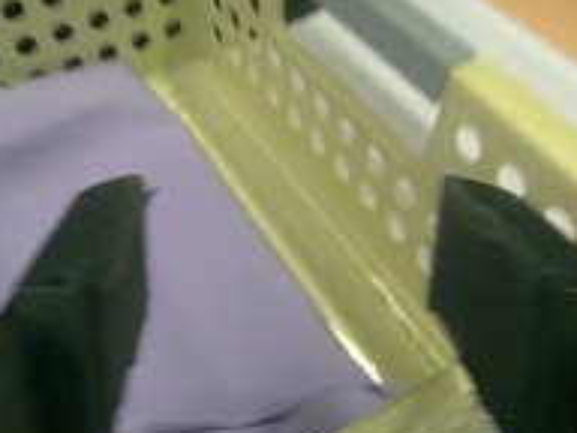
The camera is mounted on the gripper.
| more distant of point (449, 169) / point (359, 154) | point (359, 154) |
| point (416, 115) distance from viewpoint (mm) | 266 |
| point (377, 371) range from camera (mm) | 199 |
| true distance point (392, 169) to point (208, 338) (mm) | 74 |
